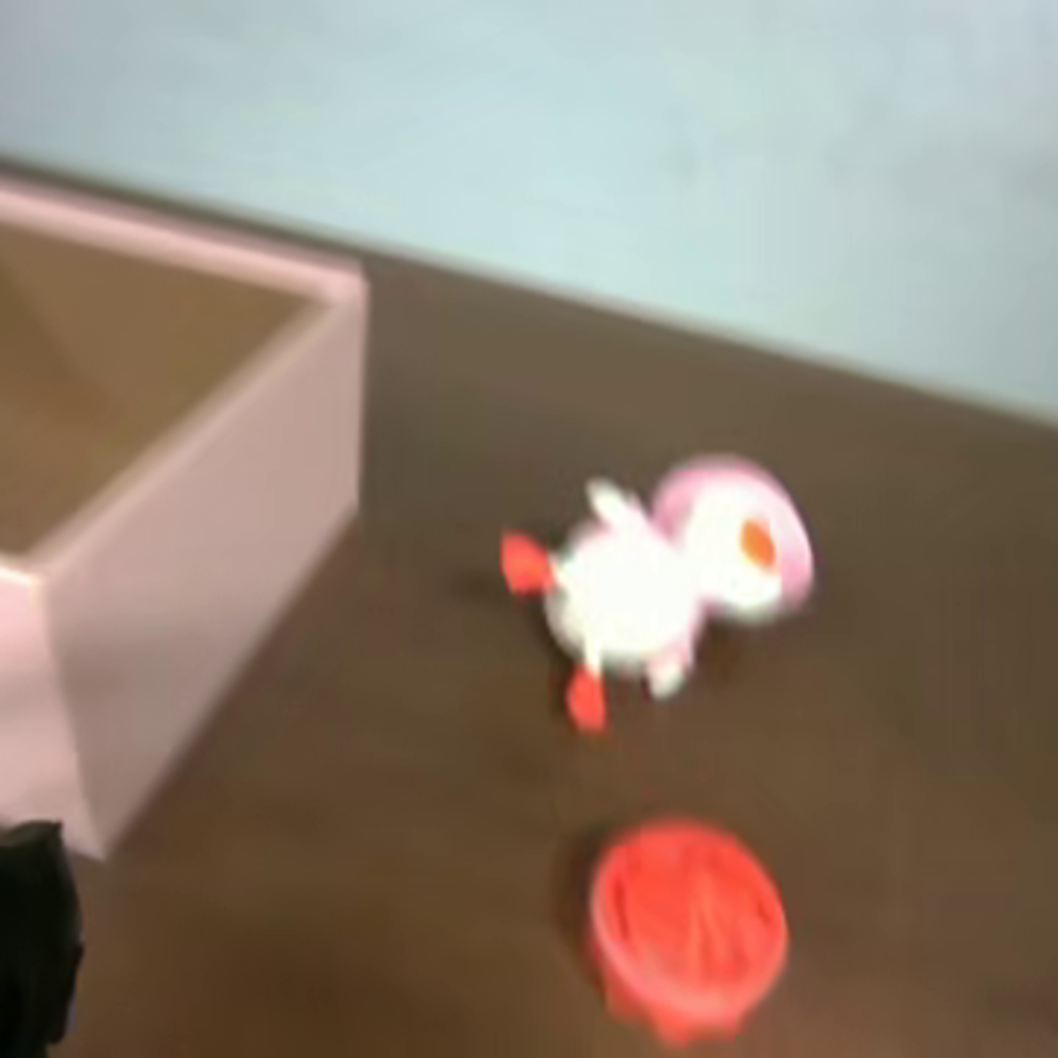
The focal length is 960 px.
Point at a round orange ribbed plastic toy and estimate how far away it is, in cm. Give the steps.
Pixel: (686, 906)
Opposite edges: (594, 953), (779, 906)
Size in the image = √((779 - 594)² + (953 - 906)²) = 191 px
Actual size ≈ 5.2 cm
Depth = focal length · actual size / size in the image = 960 · 5.2 / 191 = 26.1 cm
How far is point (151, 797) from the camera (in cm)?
27.8
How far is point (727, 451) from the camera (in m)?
0.49
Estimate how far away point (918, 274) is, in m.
0.56
